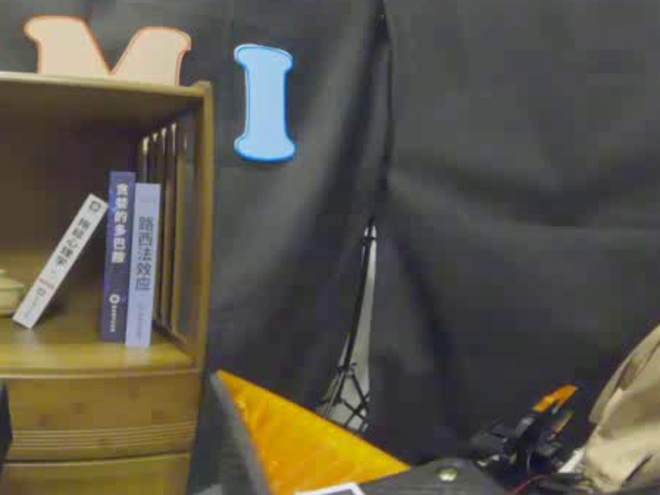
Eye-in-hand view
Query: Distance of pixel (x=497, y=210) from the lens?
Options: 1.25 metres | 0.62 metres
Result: 1.25 metres
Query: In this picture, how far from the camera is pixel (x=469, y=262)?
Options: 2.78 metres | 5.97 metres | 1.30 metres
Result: 1.30 metres
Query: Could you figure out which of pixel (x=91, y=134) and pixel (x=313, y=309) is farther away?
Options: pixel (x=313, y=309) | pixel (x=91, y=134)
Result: pixel (x=313, y=309)
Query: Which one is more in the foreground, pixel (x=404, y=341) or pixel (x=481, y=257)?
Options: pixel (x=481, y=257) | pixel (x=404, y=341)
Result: pixel (x=481, y=257)
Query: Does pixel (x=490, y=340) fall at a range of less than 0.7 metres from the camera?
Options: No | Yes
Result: No
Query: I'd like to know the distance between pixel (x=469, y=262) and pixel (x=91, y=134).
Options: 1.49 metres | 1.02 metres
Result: 1.02 metres
